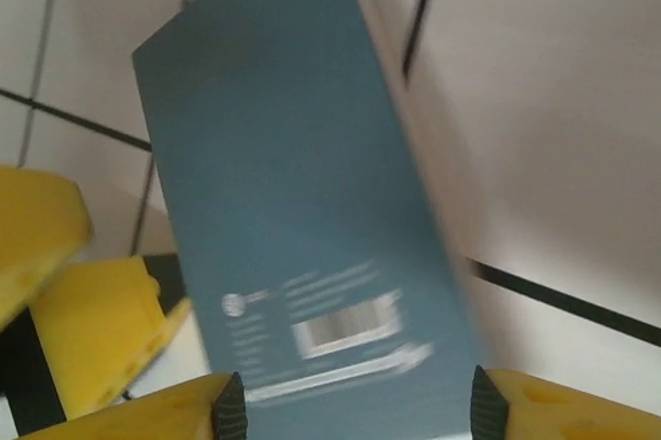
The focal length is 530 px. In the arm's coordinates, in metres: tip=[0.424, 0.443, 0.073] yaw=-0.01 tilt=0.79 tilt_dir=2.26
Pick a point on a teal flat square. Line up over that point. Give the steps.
Teal flat square: pixel (305, 252)
Where the gripper would land: (447, 362)
Gap right in the picture: about -0.040 m
Gap up in the picture: about 0.027 m
Picture right, in the arm's axes = (cos(yaw), sin(yaw)) = (cos(-0.01), sin(-0.01)) = (1.000, -0.010)
Picture up, in the arm's axes = (-sin(yaw), cos(yaw)) = (0.010, 1.000)
Move = gap right * picture right + gap up * picture up = -0.040 * (1.000, -0.010) + 0.027 * (0.010, 1.000) = (-0.040, 0.027) m
Target = tip + move = (0.424, 0.443) + (-0.040, 0.027) = (0.384, 0.470) m
Distance to move = sqrt((-0.040)^2 + 0.027^2) = 0.048 m
Lined up to begin with (within 0.02 m)? 0.048 >= 0.02, so no
